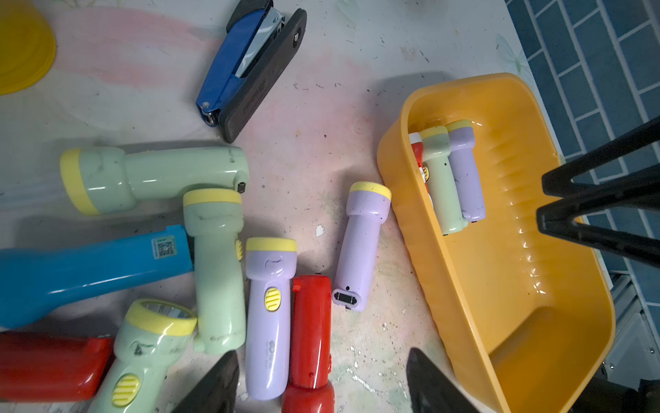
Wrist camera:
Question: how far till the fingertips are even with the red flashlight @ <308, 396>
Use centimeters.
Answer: 5

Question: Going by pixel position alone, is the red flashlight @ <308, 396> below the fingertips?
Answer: yes

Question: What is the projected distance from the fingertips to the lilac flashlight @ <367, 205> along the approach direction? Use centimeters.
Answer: 15

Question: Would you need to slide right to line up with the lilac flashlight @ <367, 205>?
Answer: yes

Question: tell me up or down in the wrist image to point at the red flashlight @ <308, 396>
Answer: down

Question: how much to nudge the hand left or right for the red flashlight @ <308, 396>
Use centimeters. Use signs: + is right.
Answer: -1

